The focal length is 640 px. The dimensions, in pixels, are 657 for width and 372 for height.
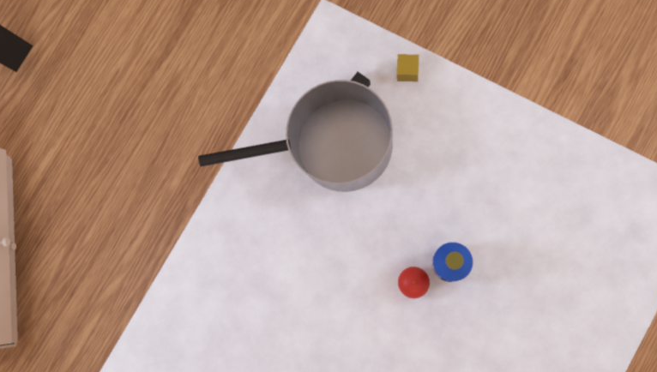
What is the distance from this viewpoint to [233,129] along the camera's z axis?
2.07 metres

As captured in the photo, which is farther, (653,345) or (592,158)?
(653,345)

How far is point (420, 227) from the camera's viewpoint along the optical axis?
1254 mm

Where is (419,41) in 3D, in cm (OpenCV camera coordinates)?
(29.1, -46.0, 203.3)

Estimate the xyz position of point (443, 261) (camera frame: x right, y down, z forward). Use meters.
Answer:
(0.200, 0.131, 1.118)

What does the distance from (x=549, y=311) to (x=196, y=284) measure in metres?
0.69

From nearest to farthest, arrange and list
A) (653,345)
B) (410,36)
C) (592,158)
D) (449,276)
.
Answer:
(449,276) < (592,158) < (653,345) < (410,36)

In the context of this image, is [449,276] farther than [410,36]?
No

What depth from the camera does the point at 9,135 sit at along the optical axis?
2.17 metres

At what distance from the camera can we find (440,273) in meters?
1.13

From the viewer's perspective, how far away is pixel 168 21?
7.076ft

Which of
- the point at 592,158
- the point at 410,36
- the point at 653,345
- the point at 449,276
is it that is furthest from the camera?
the point at 410,36

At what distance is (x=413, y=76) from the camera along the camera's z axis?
127.2 centimetres

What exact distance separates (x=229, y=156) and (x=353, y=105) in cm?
28.7

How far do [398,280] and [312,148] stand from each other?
0.32m

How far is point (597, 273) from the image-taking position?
3.934 ft

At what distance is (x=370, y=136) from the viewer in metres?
1.29

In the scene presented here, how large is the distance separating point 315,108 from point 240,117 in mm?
814

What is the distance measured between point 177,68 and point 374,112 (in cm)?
104.9

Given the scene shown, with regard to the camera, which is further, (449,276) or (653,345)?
(653,345)

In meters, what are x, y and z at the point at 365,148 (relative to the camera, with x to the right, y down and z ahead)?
(0.075, -0.075, 1.289)

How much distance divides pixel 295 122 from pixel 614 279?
2.201 feet

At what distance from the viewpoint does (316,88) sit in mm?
1213
